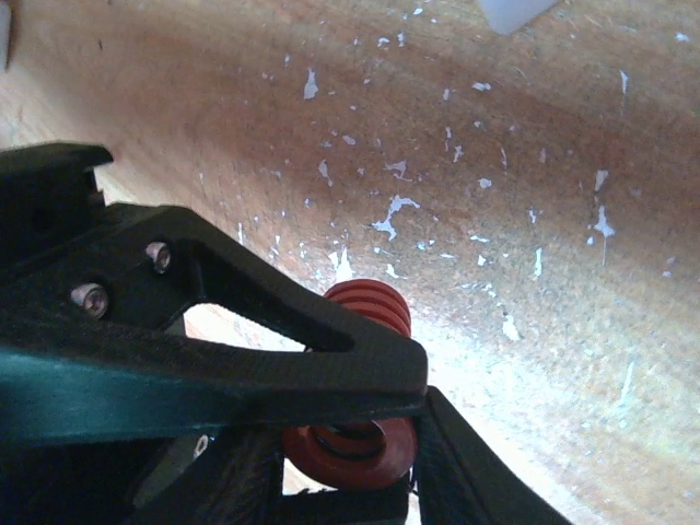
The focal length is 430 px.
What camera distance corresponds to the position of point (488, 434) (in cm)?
21.9

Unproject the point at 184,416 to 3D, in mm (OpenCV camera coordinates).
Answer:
(-26, 25, 69)

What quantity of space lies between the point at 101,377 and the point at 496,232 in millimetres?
191

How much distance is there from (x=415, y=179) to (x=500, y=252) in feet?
0.194

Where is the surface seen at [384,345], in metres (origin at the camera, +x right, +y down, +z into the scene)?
(0.008, 0.018, 0.089)

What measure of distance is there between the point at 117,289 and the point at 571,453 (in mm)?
213

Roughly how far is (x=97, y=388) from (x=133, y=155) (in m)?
0.301

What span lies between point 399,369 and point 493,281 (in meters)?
0.148

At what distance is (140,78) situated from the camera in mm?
315

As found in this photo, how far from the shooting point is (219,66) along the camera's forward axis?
285 millimetres

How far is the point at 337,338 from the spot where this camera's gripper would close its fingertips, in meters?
0.017

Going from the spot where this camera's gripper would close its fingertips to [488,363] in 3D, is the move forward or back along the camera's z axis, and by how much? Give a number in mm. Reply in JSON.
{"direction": "forward", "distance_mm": 122}

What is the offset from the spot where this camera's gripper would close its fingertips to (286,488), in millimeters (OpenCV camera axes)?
(-39, 111, 172)

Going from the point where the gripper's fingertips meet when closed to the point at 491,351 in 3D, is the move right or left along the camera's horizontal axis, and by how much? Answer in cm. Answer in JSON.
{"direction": "right", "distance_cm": 7.3}

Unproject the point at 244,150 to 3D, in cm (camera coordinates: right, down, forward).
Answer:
(-6.7, -7.2, 27.8)

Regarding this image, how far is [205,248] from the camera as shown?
0.102 m

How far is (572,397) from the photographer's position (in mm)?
202

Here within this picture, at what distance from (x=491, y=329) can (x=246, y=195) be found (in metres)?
0.171

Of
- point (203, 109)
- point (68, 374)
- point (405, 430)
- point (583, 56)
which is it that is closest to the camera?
point (68, 374)

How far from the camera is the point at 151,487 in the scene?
0.320 feet

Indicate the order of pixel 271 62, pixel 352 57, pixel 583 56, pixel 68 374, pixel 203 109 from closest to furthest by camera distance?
pixel 68 374 → pixel 583 56 → pixel 352 57 → pixel 271 62 → pixel 203 109

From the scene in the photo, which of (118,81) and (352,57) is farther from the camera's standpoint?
(118,81)

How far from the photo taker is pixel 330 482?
0.306 ft

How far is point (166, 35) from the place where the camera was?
30.4 centimetres

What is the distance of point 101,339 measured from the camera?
67mm

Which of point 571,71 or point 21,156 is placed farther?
point 571,71

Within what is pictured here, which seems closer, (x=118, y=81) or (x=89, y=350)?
(x=89, y=350)
